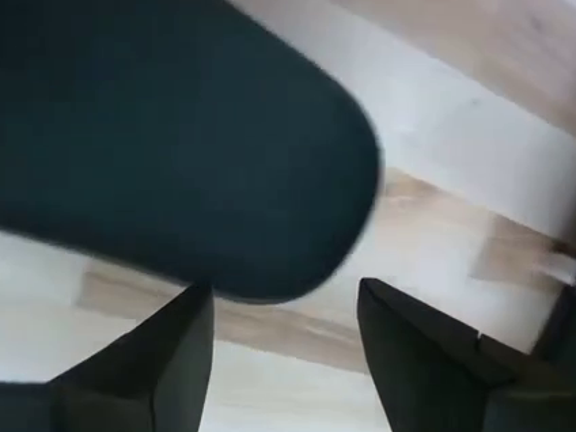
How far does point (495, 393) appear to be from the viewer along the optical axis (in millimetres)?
60

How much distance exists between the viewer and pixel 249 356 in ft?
0.578

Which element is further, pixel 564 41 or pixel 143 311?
pixel 564 41

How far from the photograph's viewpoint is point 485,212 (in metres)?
0.195

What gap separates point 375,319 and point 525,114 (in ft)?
0.447

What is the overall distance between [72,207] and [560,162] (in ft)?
0.646

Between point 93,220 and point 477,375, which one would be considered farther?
point 93,220

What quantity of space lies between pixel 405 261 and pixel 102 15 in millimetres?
143

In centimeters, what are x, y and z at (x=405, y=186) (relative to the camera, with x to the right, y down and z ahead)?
(4.6, -1.1, 17.9)

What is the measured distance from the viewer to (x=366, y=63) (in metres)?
0.161

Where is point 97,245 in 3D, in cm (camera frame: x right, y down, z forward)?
(-6.1, 0.9, 13.5)

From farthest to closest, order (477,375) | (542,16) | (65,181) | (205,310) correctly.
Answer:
(542,16) → (65,181) → (205,310) → (477,375)

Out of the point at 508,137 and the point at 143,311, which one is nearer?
the point at 143,311

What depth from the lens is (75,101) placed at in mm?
123

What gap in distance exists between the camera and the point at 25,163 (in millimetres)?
123

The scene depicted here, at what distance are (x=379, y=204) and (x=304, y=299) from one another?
4.8 cm

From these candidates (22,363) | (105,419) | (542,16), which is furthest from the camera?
(542,16)

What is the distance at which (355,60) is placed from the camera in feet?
0.524

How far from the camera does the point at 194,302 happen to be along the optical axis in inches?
3.44

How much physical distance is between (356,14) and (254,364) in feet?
0.451

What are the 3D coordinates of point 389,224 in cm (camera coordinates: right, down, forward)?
(4.0, 0.4, 18.1)

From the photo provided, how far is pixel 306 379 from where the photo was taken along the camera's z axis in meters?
0.188

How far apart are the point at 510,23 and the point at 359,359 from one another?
0.481ft
